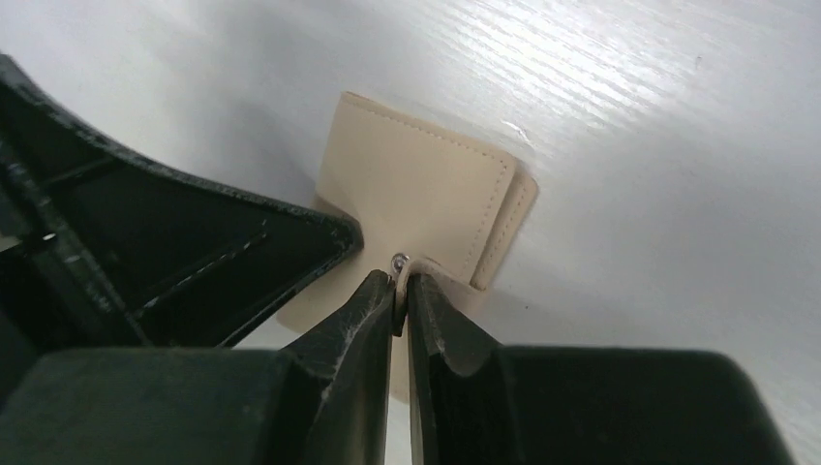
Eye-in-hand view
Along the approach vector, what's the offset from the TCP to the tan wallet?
2.9 centimeters
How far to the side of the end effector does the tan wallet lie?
right by 1.3 centimeters
